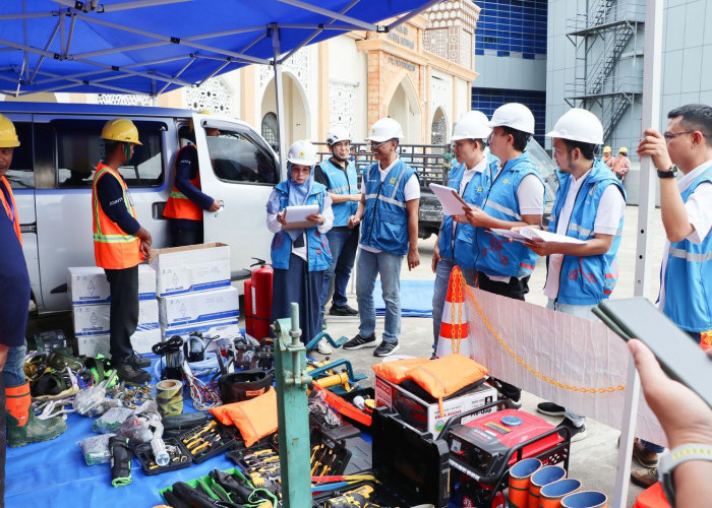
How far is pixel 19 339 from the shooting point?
2365 mm

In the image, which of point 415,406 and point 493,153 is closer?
point 415,406

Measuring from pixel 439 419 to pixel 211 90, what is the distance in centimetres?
1222

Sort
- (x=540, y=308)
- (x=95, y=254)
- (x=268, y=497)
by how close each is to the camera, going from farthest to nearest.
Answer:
(x=95, y=254), (x=540, y=308), (x=268, y=497)

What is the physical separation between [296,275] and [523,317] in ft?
6.92

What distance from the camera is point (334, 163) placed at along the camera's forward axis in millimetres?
6262

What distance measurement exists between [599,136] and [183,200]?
3.97 m

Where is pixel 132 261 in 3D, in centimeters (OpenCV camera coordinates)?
(-179, 6, 471)

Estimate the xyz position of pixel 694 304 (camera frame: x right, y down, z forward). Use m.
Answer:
(1.71, 0.25, 2.96)

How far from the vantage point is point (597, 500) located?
2467mm

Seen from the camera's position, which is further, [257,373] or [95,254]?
[95,254]

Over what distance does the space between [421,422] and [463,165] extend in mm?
2269

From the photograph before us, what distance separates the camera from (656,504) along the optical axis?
2.24 metres

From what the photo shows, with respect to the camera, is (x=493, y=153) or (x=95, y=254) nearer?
(x=493, y=153)

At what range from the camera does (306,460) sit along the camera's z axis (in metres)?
1.91

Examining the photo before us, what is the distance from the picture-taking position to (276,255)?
5062mm

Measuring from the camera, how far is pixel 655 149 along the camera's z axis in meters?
2.33

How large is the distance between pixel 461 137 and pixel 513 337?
1544 millimetres

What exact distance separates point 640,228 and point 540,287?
6.02 m

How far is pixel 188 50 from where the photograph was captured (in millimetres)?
6672

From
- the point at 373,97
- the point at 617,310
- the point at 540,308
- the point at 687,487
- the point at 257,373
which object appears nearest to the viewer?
the point at 687,487

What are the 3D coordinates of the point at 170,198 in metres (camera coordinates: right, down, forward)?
(-1.85, -0.55, 5.85)

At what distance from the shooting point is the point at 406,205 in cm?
513
